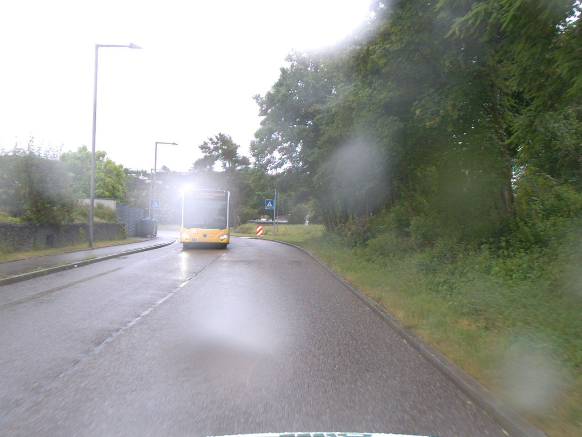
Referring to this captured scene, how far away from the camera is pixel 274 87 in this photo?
35785 mm

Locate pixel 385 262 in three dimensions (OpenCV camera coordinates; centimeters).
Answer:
(277, 122, 1722)

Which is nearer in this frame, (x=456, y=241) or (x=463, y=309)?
(x=463, y=309)

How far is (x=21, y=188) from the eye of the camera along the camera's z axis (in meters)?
21.0

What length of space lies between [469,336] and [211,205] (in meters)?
24.9

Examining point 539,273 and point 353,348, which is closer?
point 353,348

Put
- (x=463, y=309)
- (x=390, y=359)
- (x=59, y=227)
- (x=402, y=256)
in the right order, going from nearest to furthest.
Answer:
1. (x=390, y=359)
2. (x=463, y=309)
3. (x=402, y=256)
4. (x=59, y=227)

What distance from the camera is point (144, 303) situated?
10556 millimetres

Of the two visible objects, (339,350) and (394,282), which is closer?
(339,350)

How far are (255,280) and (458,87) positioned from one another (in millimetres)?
6388

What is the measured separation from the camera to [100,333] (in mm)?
7706

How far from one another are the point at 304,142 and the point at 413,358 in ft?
93.9

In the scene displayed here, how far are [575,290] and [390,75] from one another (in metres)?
9.25

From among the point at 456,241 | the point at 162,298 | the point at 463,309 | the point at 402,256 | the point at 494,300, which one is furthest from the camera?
the point at 402,256

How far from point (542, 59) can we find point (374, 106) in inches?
198

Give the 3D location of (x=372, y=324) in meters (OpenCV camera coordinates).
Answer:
(1.20, 1.48, 8.64)

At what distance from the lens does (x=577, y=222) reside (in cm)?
1134

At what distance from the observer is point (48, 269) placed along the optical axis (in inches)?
619

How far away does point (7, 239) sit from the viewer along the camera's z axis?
60.5 ft

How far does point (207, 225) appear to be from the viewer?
3074 cm

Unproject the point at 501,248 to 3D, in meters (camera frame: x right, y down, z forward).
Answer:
(5.15, 0.69, 14.32)

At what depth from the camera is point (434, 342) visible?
270 inches

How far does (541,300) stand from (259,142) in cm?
2757
